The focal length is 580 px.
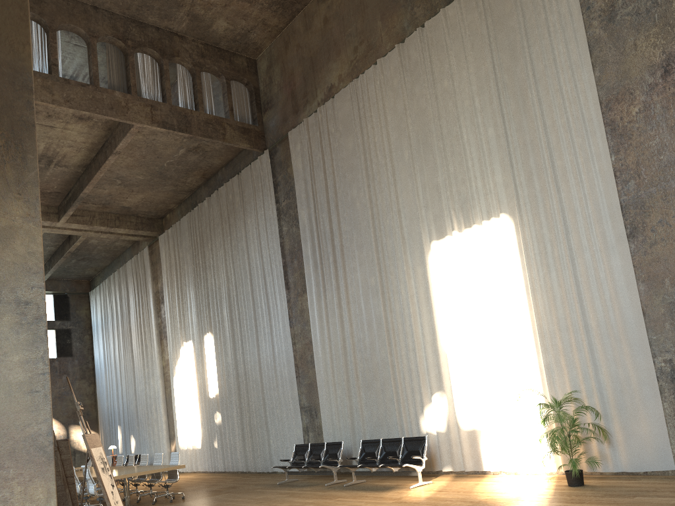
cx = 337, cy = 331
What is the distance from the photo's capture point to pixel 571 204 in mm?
8990

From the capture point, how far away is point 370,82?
40.9ft

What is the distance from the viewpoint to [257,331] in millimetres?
16205

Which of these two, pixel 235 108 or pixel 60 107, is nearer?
pixel 60 107

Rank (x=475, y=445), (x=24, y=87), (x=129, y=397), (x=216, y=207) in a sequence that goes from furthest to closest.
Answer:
(x=129, y=397) → (x=216, y=207) → (x=475, y=445) → (x=24, y=87)

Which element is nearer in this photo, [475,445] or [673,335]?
[673,335]

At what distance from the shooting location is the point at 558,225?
30.1 ft

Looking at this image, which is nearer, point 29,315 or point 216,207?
point 29,315

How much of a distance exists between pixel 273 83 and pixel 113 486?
511 inches

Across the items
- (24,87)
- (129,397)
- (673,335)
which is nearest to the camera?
(24,87)

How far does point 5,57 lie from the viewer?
18.0 feet

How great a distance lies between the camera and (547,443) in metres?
9.34

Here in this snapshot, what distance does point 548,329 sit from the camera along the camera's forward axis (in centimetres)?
930

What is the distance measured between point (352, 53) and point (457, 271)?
6061 millimetres

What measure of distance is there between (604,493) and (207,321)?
537 inches

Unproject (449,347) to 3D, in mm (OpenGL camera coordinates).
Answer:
(2090, -304, -10835)

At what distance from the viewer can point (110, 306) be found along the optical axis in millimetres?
25728

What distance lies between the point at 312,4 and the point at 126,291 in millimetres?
14266

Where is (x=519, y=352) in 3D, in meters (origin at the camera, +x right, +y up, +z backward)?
(3.06, -0.35, -9.75)

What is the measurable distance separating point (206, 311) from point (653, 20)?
46.1 ft

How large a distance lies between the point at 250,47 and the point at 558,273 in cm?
1127

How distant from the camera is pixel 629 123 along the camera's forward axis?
8.45m

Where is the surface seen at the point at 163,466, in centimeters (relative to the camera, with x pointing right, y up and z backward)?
(-370, -289, -1235)
